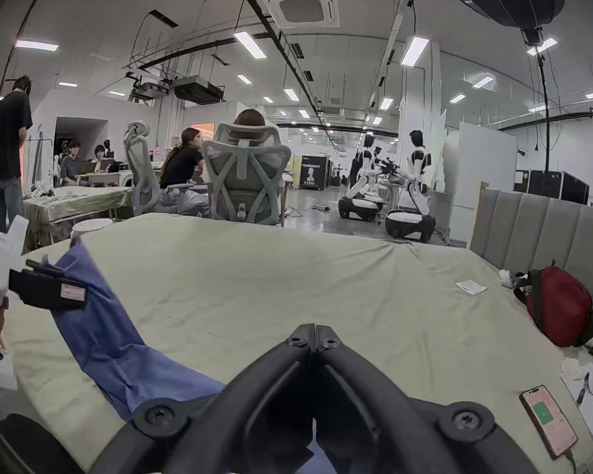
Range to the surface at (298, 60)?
5865 mm
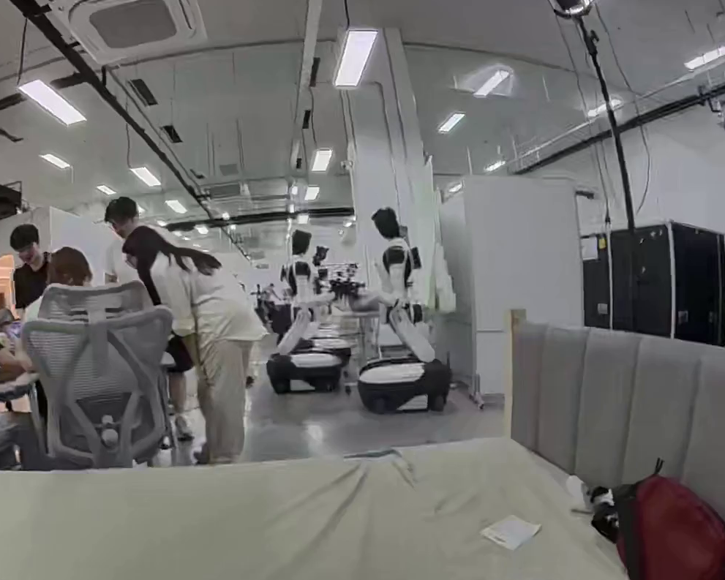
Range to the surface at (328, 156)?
7157 mm
